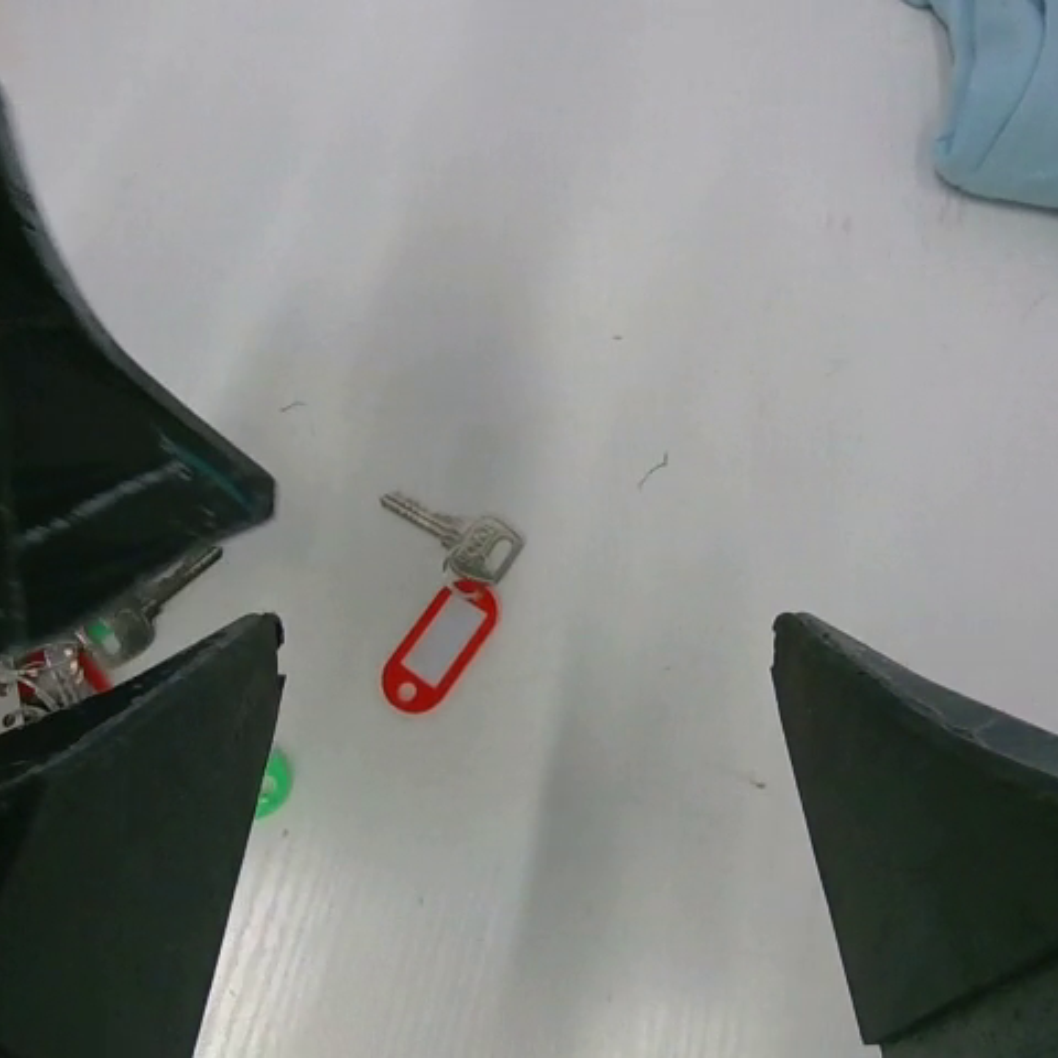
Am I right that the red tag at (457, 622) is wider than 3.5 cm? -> No.
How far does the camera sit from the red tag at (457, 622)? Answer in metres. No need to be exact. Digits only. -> 0.28
